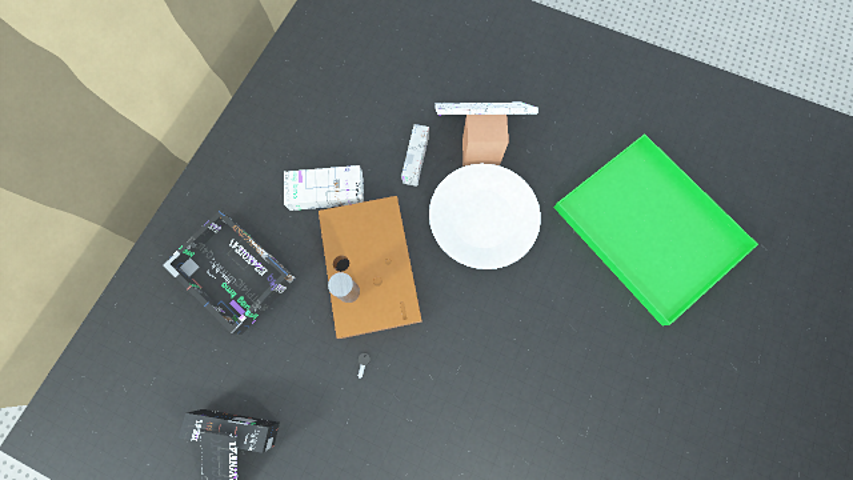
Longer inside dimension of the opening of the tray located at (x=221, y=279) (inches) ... 5.7 in
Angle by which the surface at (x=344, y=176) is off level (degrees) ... 0°
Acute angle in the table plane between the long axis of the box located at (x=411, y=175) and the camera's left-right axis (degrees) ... 78°
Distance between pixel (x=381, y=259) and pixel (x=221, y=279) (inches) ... 10.4 in
